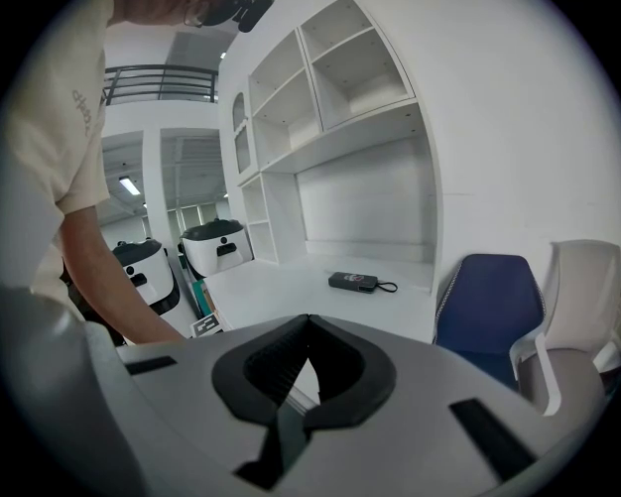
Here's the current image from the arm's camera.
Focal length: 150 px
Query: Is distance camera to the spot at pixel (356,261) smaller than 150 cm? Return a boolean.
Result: true
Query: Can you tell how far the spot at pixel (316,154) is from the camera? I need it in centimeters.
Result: 58.4 cm
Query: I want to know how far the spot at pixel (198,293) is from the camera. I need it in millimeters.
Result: 901 mm
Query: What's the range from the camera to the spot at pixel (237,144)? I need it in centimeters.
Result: 77.5 cm
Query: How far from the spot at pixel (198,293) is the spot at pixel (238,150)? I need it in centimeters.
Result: 100.2 cm
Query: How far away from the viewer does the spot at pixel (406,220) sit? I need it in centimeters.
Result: 54.9 cm
